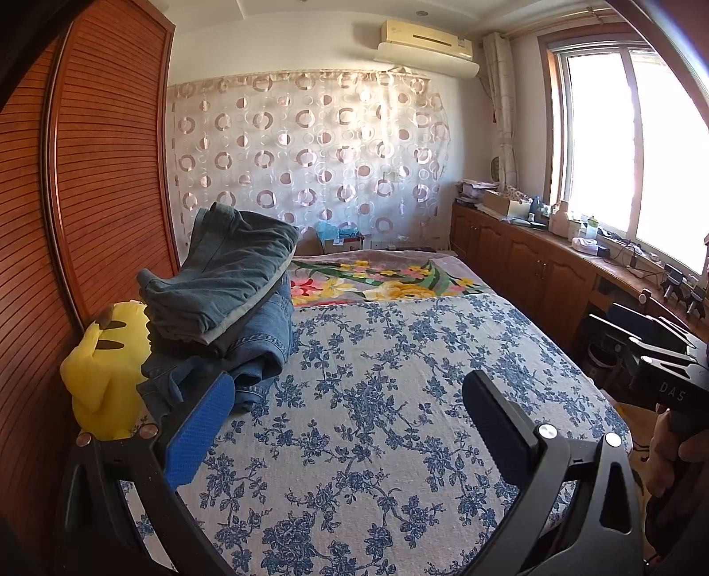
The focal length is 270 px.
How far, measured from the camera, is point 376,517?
7.49 inches

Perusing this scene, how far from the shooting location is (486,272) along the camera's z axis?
1.878 m

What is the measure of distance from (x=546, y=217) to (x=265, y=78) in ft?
7.657

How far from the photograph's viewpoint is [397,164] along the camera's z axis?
2009 millimetres

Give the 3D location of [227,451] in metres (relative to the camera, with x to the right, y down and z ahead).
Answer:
(-0.134, 0.170, 0.248)

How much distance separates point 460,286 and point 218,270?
1178 mm

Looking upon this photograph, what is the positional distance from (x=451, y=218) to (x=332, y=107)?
4.584 ft

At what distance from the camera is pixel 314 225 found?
2.157m

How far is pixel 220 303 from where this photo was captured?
24.5cm

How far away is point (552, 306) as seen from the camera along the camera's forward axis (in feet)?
4.123

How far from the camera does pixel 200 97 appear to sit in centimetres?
149.2

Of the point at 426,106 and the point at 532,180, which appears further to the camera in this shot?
the point at 426,106

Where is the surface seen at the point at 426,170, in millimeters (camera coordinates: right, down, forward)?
(650, -1058, 2051)

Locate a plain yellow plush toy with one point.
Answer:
[106,372]

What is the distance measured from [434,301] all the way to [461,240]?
185.7 cm

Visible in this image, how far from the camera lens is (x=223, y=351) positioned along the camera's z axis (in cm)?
24.2

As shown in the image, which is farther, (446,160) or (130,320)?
(446,160)

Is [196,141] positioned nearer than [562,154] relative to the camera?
No
